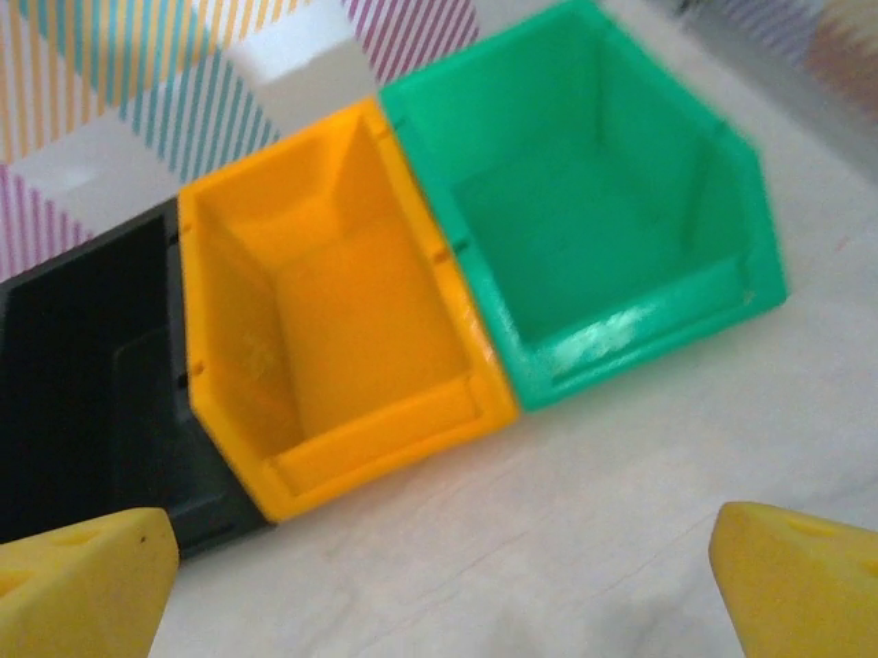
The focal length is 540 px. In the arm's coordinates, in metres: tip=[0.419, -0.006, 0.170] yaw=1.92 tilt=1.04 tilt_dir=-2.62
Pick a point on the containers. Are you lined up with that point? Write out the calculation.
Containers: pixel (371, 453)
Spot straight below the gripper: (543, 608)
Offset right in the image ≈ -0.063 m
Offset up in the image ≈ 0.059 m
Image right, in the arm's axes = (cos(yaw), sin(yaw)) = (cos(1.92), sin(1.92)) = (-0.342, 0.940)
Image up, in the arm's axes = (-sin(yaw), cos(yaw)) = (-0.940, -0.342)
Move = offset right × image right + offset up × image up = -0.063 × (-0.342, 0.940) + 0.059 × (-0.940, -0.342) = (-0.034, -0.079) m
Target = tip + move = (0.419, -0.006) + (-0.034, -0.079) = (0.385, -0.085) m
Distance to move = √((-0.034)² + (-0.079)²) = 0.086 m
Lined up (within 0.02 m)? 0.086 ≥ 0.02, so no
